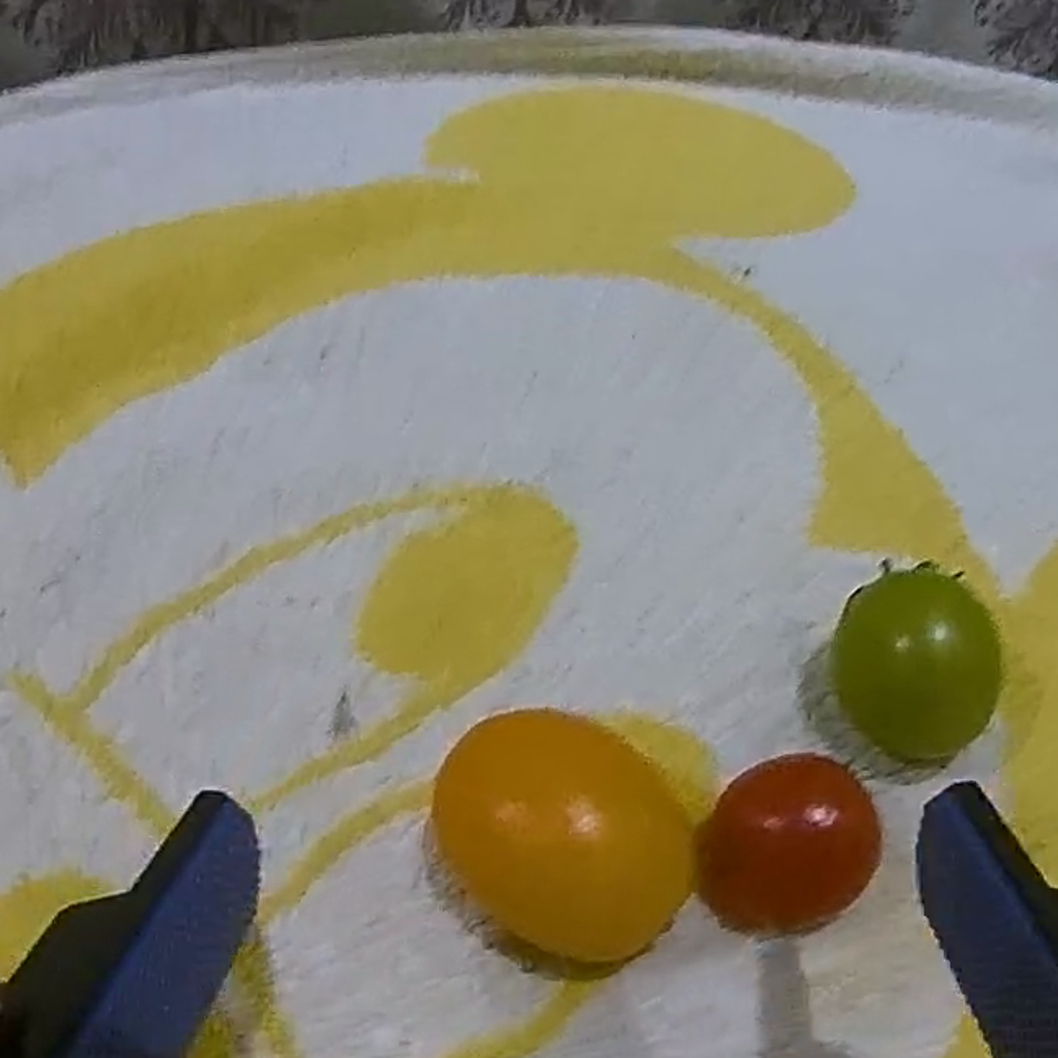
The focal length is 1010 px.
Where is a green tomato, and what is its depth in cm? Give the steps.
Location: (920, 665)
Endpoints: (854, 725), (979, 601)
Span in the image = √((979 - 854)² + (725 - 601)²) = 176 px
Actual span ≈ 3.2 cm
Depth = focal length × actual span / span in the image = 1010 × 3.2 / 176 = 18.4 cm
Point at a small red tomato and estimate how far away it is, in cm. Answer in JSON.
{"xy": [792, 835], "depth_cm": 15.0}
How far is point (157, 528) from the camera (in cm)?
20.8
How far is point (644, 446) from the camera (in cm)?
23.8
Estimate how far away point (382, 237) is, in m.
0.29
